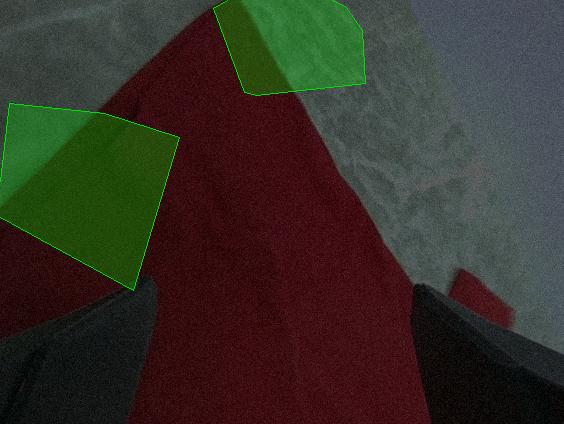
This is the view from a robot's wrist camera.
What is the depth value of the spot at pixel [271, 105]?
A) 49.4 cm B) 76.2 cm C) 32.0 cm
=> C
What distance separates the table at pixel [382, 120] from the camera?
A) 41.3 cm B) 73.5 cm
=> A
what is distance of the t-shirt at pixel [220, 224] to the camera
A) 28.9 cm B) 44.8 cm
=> A
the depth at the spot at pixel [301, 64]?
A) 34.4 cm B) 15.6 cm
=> A
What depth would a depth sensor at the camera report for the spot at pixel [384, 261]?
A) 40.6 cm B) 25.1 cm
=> A
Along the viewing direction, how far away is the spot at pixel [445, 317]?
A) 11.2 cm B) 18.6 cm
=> A
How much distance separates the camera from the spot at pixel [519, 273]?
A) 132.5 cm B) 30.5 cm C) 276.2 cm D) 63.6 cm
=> D
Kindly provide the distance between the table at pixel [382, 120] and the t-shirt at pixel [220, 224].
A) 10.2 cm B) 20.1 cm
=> B
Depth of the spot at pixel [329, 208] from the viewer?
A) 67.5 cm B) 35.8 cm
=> B
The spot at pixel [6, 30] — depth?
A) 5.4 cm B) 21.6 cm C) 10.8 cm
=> B
